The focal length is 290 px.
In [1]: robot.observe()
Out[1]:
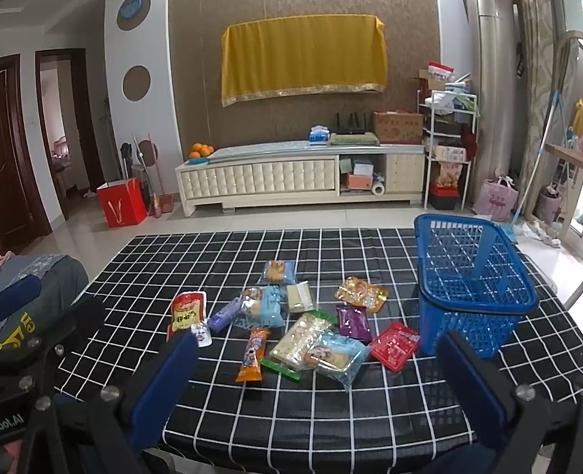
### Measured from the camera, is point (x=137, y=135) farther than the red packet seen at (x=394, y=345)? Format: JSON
{"value": true}

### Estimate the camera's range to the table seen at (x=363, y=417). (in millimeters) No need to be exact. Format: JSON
{"value_mm": 304}

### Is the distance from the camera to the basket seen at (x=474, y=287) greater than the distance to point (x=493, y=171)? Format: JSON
{"value": false}

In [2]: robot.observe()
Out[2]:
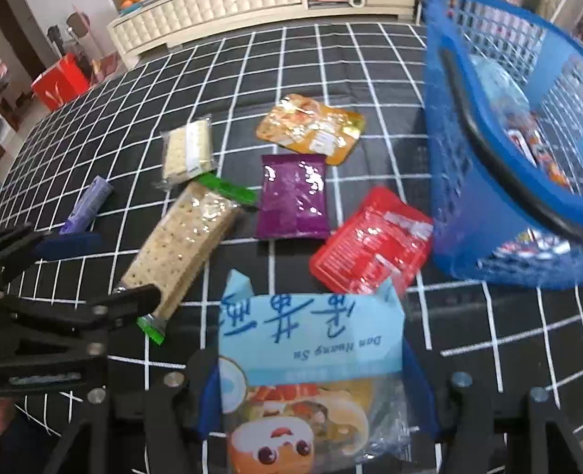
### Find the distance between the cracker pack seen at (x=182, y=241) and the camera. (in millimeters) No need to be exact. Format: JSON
{"value_mm": 212}

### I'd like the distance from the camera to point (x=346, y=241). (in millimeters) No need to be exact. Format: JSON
{"value_mm": 194}

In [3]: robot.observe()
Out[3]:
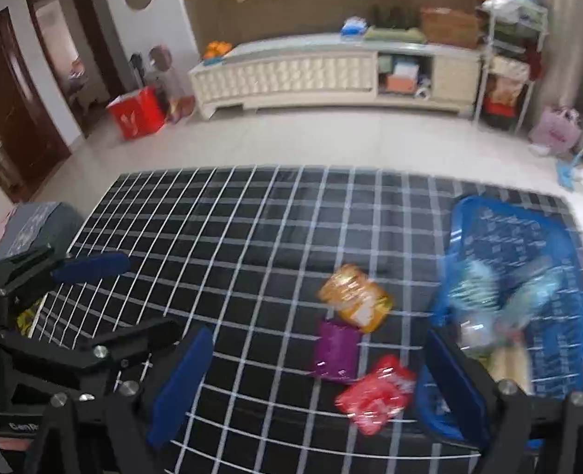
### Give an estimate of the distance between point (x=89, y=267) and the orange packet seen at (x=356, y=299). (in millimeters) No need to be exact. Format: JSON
{"value_mm": 312}

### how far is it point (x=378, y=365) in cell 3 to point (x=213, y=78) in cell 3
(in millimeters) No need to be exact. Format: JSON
{"value_mm": 1816}

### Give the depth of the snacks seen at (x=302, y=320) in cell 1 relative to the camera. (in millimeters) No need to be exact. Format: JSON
{"value_mm": 464}

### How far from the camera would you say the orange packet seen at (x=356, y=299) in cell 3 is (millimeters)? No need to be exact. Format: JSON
{"value_mm": 364}

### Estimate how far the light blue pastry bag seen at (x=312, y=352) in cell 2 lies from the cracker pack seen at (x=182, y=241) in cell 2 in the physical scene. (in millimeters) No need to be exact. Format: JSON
{"value_mm": 157}

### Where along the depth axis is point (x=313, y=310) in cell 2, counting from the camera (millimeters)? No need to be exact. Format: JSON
{"value_mm": 96}

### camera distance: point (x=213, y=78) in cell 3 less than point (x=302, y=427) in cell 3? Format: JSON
{"value": false}

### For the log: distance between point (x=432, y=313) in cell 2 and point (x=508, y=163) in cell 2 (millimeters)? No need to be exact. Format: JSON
{"value_mm": 135}

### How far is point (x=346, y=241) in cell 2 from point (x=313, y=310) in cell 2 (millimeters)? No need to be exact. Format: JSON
{"value_mm": 105}

